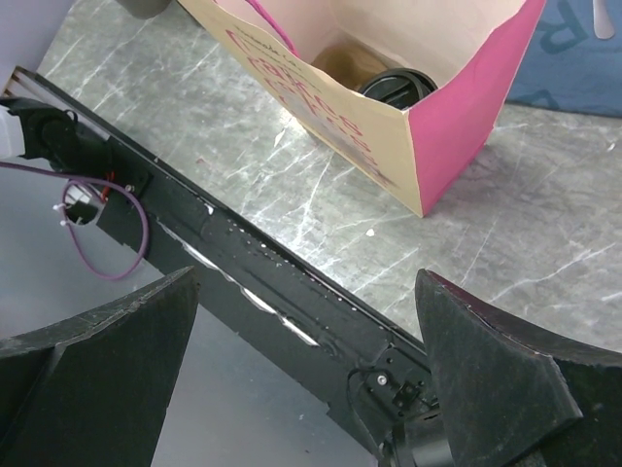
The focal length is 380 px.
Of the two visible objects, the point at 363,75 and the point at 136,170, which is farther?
the point at 136,170

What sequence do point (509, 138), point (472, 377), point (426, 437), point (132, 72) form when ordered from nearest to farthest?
point (472, 377)
point (426, 437)
point (509, 138)
point (132, 72)

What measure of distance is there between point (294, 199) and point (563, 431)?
17.49 inches

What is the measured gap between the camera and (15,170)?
661 mm

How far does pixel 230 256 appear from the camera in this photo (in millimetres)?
511

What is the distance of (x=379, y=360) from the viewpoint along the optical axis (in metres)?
0.429

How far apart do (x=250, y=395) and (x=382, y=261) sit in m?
0.236

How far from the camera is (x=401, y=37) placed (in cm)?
36.4

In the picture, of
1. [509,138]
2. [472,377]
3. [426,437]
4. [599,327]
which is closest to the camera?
[472,377]

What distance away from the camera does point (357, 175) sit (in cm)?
47.1

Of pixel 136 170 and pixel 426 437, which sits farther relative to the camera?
pixel 136 170

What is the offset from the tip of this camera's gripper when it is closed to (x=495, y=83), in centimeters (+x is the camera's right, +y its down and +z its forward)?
(11.9, -11.4, 9.6)

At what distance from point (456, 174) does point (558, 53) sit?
17.5cm

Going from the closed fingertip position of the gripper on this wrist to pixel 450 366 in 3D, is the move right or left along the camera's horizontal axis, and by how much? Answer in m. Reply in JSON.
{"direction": "right", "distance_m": 0.043}

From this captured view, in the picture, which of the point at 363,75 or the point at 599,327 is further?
the point at 363,75

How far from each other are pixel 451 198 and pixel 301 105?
205mm

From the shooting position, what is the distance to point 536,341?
7.8cm

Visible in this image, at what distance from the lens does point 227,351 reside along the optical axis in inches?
19.44

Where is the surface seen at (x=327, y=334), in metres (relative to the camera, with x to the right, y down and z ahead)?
(0.010, 0.123, 0.457)

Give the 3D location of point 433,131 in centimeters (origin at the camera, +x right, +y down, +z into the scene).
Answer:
(7.0, -6.0, 23.0)

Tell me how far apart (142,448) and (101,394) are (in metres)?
0.030

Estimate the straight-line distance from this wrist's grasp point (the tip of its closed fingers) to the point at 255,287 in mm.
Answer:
357

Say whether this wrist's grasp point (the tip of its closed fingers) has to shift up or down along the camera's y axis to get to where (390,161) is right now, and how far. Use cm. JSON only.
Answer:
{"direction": "up", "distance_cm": 7.0}

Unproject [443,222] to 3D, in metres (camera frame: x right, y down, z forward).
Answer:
(0.142, -0.010, 0.433)

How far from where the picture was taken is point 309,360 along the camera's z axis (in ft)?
1.506

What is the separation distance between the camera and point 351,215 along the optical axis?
0.468 metres

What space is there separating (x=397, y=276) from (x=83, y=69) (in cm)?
62.8
